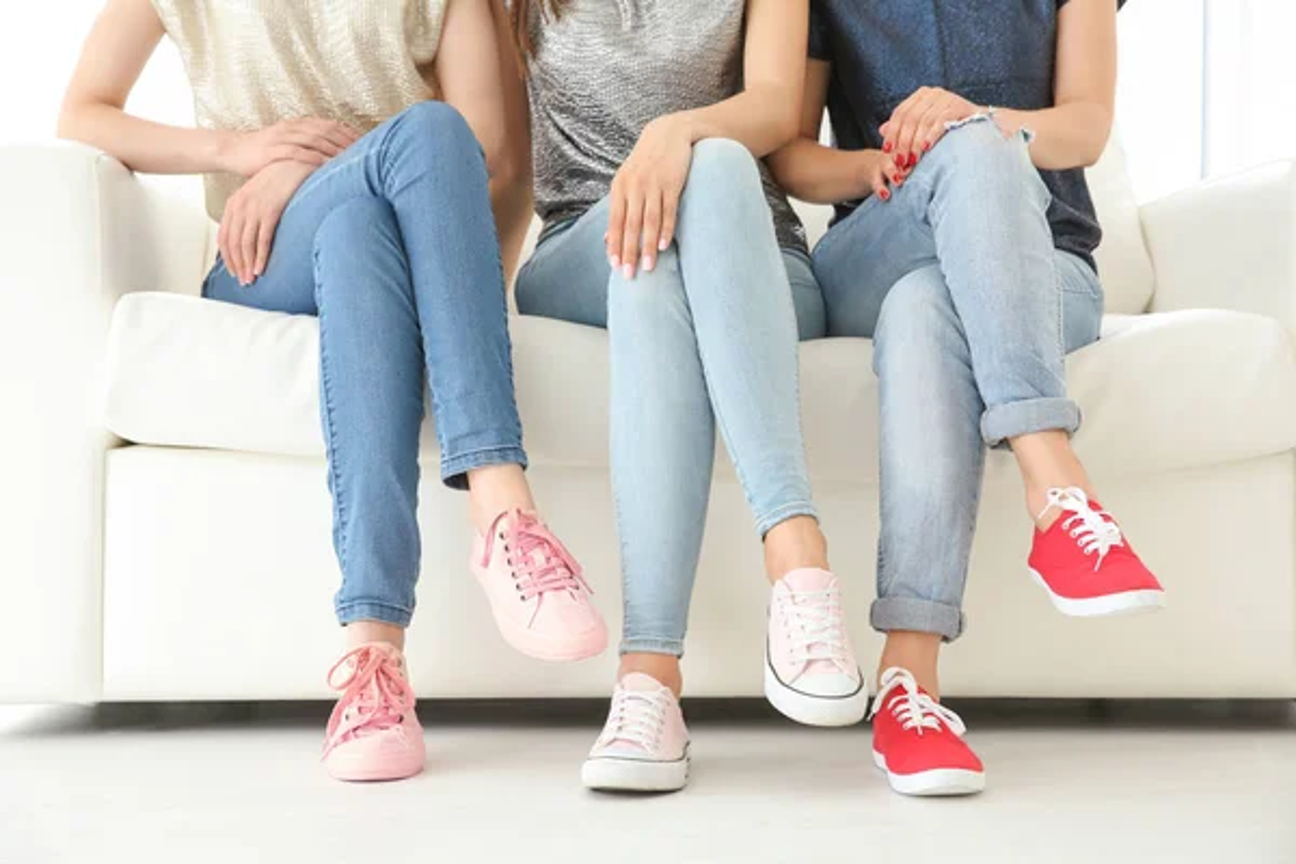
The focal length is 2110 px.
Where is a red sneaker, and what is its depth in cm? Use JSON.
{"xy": [1089, 562], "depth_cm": 195.9}
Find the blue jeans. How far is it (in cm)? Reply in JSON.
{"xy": [389, 331], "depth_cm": 212.3}
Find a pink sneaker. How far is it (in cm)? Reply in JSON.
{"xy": [811, 653], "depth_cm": 193.8}
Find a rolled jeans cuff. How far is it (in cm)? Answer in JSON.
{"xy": [1029, 420], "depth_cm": 202.2}
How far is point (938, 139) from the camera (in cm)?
219.6
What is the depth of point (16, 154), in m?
2.30
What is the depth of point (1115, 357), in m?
2.32
